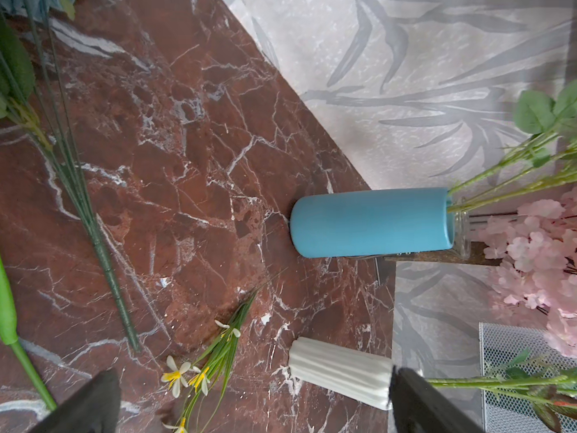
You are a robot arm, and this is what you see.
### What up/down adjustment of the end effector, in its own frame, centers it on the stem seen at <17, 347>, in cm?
down by 7.6 cm

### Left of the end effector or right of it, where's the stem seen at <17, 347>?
left

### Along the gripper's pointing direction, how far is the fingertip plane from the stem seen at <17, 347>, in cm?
8.0 cm

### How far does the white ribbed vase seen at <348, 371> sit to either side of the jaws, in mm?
right by 122 mm

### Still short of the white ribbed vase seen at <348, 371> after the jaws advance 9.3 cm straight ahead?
yes

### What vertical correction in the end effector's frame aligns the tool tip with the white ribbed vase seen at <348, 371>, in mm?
down by 231 mm

